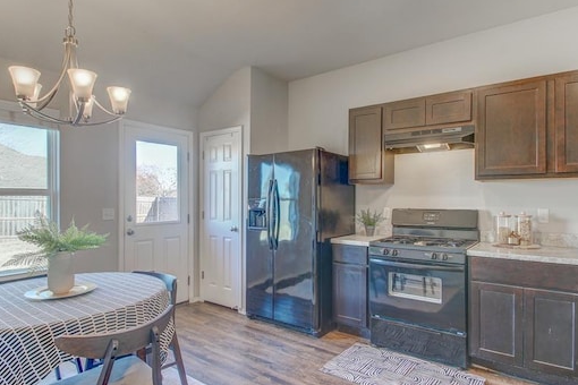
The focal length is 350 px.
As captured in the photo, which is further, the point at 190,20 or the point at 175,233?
the point at 175,233

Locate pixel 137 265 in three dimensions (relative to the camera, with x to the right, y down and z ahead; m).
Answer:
(-1.69, 0.82, 3.89)

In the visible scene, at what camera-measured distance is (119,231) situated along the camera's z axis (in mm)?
3740

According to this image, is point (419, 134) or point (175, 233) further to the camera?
point (175, 233)

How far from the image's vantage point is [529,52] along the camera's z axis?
3.01 meters

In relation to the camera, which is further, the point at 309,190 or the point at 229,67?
the point at 229,67

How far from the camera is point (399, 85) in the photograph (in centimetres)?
369

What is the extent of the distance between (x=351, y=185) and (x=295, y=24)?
1.76 meters

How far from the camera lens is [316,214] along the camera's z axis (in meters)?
3.35

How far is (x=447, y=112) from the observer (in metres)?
3.09

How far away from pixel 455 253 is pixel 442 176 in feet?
3.19

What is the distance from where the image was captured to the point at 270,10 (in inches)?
116

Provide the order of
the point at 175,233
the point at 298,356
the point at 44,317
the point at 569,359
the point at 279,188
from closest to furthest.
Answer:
the point at 44,317
the point at 569,359
the point at 298,356
the point at 279,188
the point at 175,233

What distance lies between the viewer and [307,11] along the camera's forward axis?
2.96 m

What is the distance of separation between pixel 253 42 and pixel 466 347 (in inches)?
129

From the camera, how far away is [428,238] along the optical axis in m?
3.31

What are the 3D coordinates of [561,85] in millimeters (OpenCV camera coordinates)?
(2010, -791, 2608)

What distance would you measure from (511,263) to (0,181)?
162 inches

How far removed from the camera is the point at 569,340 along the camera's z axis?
2.30 metres

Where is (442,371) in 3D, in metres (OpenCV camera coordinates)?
(1.16, 1.36, 2.66)

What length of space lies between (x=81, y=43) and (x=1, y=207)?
1.59 m

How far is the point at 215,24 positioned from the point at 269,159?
53.5 inches

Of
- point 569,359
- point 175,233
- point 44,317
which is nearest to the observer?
point 44,317
